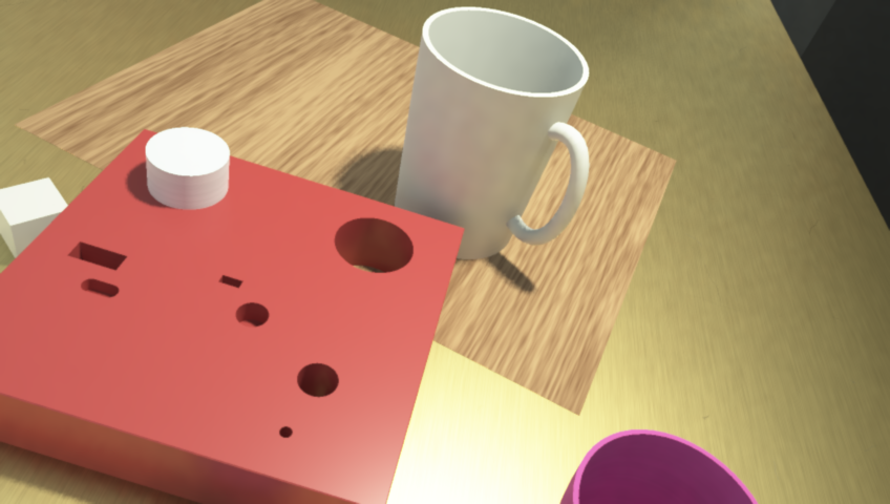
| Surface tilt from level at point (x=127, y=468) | 90° |
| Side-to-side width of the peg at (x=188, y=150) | 4.2cm |
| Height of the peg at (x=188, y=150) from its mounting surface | 2.3cm |
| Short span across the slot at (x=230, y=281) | 0.5cm |
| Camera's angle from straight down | 49° |
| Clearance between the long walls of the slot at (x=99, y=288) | 0.8cm |
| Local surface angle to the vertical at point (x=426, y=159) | 3° |
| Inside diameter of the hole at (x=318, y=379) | 1.9cm |
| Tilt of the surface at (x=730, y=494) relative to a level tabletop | 88° |
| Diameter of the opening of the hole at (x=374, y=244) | 4.4cm |
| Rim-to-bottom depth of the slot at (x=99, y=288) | 0.7cm |
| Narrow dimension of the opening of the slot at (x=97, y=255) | 1.1cm |
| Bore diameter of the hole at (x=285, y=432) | 0.6cm |
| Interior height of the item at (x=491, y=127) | 12.4cm |
